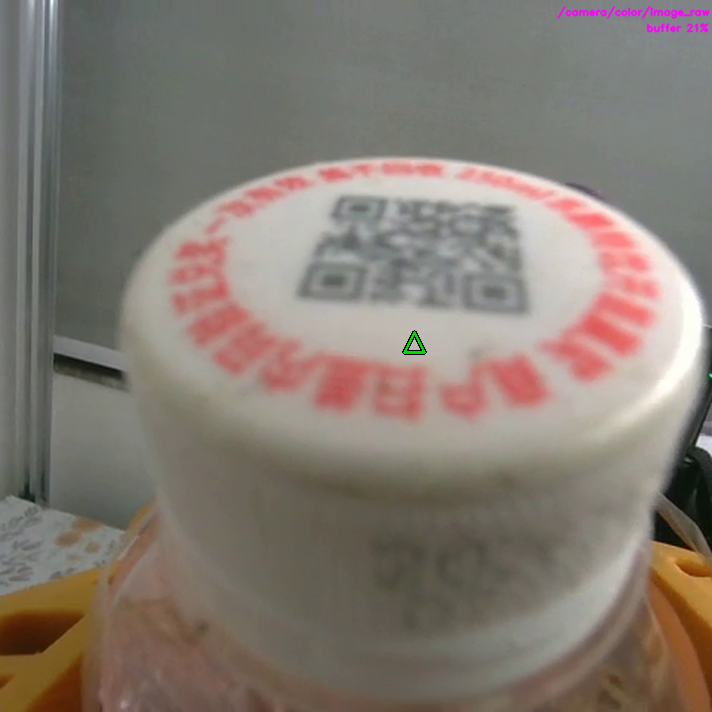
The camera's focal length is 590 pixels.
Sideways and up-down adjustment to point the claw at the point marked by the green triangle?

right: 0.0 cm, then up: 5.0 cm

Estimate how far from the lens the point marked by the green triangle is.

~5.3 cm

